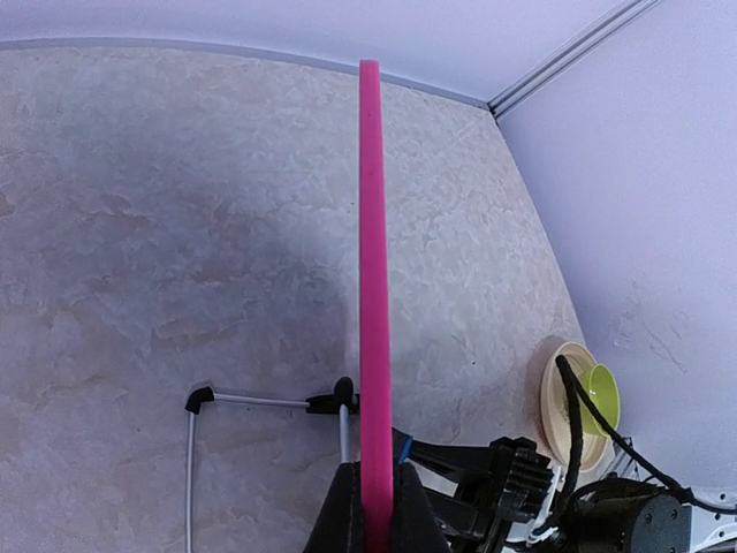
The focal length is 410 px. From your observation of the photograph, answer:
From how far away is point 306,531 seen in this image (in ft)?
0.947

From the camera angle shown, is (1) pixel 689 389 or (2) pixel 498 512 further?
(1) pixel 689 389

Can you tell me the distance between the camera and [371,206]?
0.310 ft

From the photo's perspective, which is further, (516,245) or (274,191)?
(516,245)

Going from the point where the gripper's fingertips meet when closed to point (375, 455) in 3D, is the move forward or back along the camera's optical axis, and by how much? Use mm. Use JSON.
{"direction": "back", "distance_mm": 19}

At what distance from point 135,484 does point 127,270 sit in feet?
0.537

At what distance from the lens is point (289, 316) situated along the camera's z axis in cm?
35.4

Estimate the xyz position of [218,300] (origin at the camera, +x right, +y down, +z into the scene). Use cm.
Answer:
(-12.5, 1.9, 32.0)

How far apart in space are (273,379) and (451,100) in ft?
1.873

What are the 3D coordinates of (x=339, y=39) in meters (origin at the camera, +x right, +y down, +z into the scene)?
(-0.043, -0.333, 0.504)

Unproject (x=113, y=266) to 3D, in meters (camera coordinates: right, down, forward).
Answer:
(-0.201, -0.008, 0.277)

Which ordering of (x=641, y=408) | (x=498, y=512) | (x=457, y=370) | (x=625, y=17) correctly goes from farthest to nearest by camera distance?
(x=641, y=408) > (x=625, y=17) > (x=457, y=370) > (x=498, y=512)

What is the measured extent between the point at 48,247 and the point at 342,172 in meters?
0.313

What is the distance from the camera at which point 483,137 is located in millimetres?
683

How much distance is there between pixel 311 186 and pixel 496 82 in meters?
0.523

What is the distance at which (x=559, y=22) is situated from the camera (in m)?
0.558

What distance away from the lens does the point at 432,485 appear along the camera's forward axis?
374mm

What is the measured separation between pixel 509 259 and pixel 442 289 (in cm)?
17.0

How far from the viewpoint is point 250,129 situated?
39.6 centimetres

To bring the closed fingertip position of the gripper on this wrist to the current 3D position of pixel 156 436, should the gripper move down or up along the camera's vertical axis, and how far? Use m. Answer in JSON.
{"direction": "down", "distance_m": 0.065}

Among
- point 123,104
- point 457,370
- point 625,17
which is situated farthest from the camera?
point 625,17

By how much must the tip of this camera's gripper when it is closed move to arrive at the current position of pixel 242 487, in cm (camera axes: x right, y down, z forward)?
(-10.0, 11.2, 18.2)

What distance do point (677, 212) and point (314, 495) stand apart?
68.9cm

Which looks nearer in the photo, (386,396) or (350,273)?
(386,396)

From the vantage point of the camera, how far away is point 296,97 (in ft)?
1.480

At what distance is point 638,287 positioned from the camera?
2.062ft

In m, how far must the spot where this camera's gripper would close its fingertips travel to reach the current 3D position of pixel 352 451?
0.267
